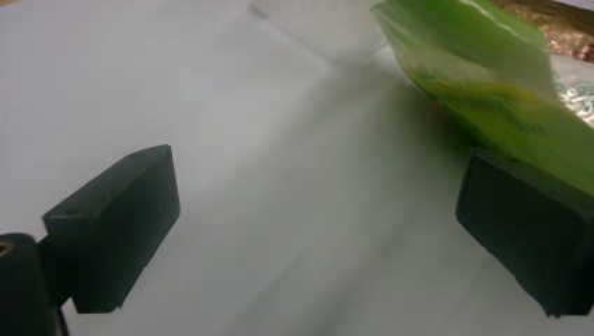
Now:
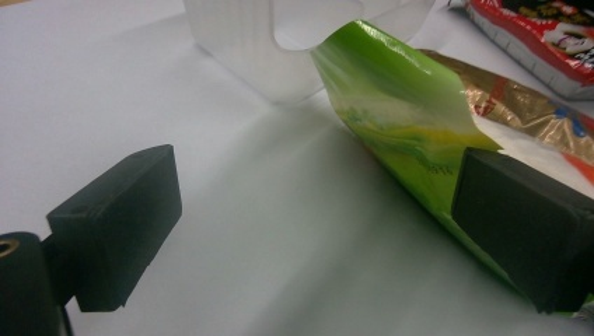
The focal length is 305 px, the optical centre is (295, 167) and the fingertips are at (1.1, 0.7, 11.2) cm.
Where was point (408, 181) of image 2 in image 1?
[494, 139]
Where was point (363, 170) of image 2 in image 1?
[438, 128]
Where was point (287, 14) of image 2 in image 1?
out of view
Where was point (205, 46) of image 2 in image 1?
[259, 8]
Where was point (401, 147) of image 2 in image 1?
[485, 103]
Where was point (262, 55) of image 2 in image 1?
[323, 12]
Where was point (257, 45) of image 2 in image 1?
[318, 2]
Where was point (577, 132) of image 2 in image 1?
out of view
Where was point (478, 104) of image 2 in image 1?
[577, 50]
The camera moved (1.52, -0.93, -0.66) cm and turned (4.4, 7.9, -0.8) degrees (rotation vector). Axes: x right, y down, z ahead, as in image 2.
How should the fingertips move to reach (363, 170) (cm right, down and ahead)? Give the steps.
In image 1: (438, 128)
Lens distortion: small
Without the rotation = (438, 128) rotated by (-4.4, -7.9, 0.8) degrees = (389, 155)
Disparity in x = 389 - 363 = 26 px
Pixels from centre = 389 - 295 = 94 px
Depth = (focal length × move right - pixels from centre × move ahead) / disparity = (305 × 1.52 - 94 × (-0.66)) / 26 = (463.6 - (-62.04)) / 26 = 525.64 / 26 = 20.2 cm
Right of the camera = (x - centre x) × depth / focal length = (363 - 295) × 20.2 / 305 = 4.5 cm
Down from the camera = (y - centre y) × depth / focal length = (170 - 167) × 20.2 / 305 = 0.2 cm
Offset = (right, down, depth) - fingertips = (4.5, 0.2, 20.2) - (1.1, 0.7, 11.2) = (3.4, -0.5, 9.0) cm
Between the fingers? no
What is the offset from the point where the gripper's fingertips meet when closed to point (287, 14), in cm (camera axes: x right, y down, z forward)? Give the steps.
In image 1: out of view, so can't triangulate
Estimated depth ≈ 31.1 cm
Right of the camera = (x - centre x) × depth / focal length = (287 - 295) × 31.1 / 305 = -0.8 cm
Down from the camera = (y - centre y) × depth / focal length = (14 - 167) × 31.1 / 305 = -15.6 cm
Offset = (right, down, depth) - fingertips = (-0.8, -15.6, 31.1) - (1.1, 0.7, 11.2) = (-1.9, -16.3, 19.9) cm
Between the fingers? no
